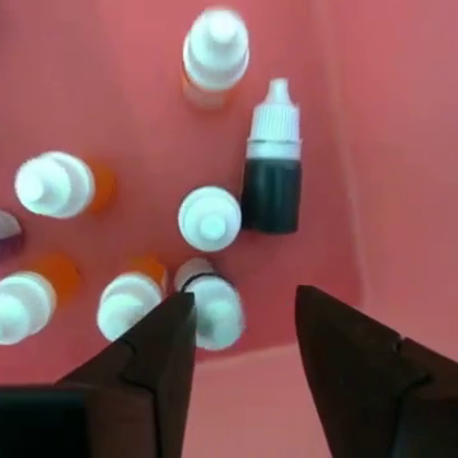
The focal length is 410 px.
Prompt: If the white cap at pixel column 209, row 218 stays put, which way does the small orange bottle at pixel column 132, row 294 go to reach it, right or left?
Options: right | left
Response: right

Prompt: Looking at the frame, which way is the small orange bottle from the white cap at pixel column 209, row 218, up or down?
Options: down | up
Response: down

